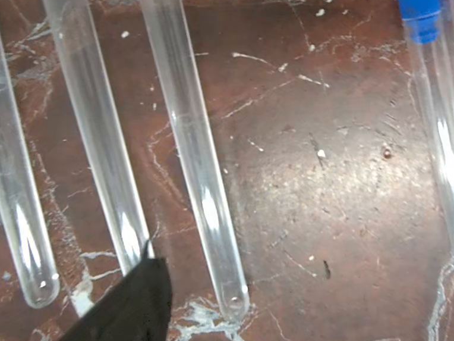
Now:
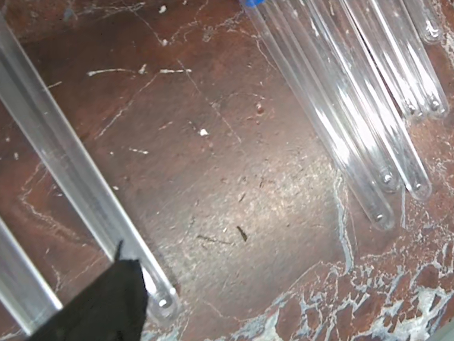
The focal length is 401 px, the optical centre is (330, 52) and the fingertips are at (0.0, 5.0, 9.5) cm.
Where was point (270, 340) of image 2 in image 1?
out of view
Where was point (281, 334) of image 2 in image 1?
out of view
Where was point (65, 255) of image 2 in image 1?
[169, 210]
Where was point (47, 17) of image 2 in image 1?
out of view
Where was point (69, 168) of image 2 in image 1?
[190, 136]
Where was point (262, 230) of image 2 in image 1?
[347, 277]
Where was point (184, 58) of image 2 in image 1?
[326, 70]
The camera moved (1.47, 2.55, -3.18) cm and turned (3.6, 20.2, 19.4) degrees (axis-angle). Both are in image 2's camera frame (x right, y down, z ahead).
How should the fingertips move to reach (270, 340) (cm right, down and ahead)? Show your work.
In image 1: out of view, so can't triangulate
Depth ≈ 21.6 cm
Right of the camera ≈ -3.2 cm
Down from the camera ≈ 14.6 cm
From the fingertips = (right, down, depth) - fingertips = (-3.2, 14.6, 21.6) - (0.0, 5.0, 9.5) = (-3.2, 9.6, 12.1) cm
Between the fingers? no
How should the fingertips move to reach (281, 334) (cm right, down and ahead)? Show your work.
In image 1: out of view, so can't triangulate
Depth ≈ 21.8 cm
Right of the camera ≈ -2.7 cm
Down from the camera ≈ 14.4 cm
From the fingertips = (right, down, depth) - fingertips = (-2.7, 14.4, 21.8) - (0.0, 5.0, 9.5) = (-2.7, 9.4, 12.3) cm
Between the fingers? no
